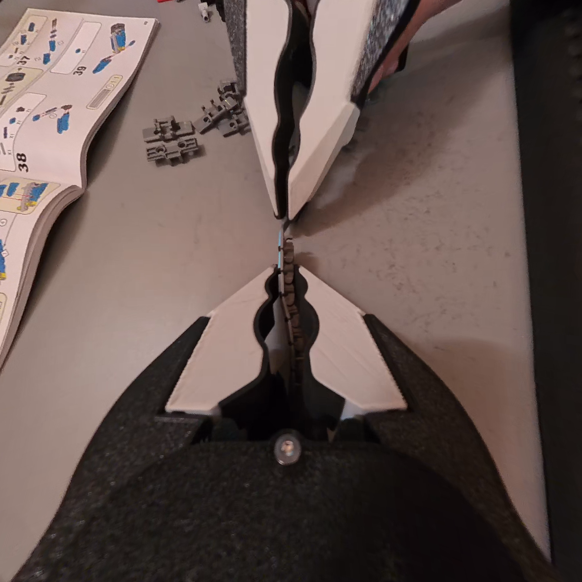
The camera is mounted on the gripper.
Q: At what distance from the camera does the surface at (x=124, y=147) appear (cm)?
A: The depth is 19.0 cm.
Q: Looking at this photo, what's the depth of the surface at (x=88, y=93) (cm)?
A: Estimated at 19.4 cm.
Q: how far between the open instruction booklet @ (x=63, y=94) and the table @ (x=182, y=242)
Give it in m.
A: 0.162 m
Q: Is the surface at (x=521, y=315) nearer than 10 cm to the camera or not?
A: No
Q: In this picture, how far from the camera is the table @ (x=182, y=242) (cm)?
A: That's 16.9 cm.
